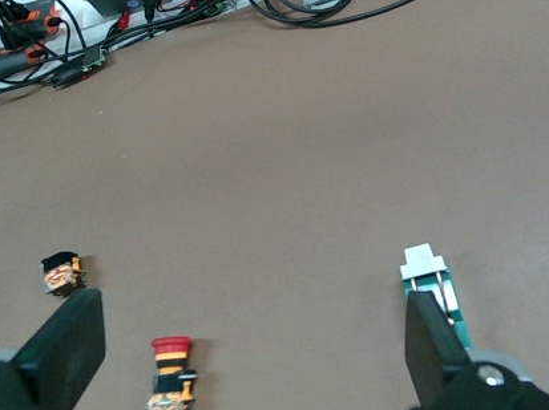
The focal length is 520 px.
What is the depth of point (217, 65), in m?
0.68
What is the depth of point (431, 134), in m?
0.55
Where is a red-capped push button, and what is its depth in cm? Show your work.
Position in the image: (172, 380)
Edge pixels: (154, 378), (194, 381)
Size in the image = √((194 − 154)² + (381 − 378)²) = 40 px
Physical size ≈ 3.7 cm
Distance = focal length × physical size ÷ size in the image = 520 × 3.7 ÷ 40 = 48.1 cm
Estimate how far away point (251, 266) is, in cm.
54.0
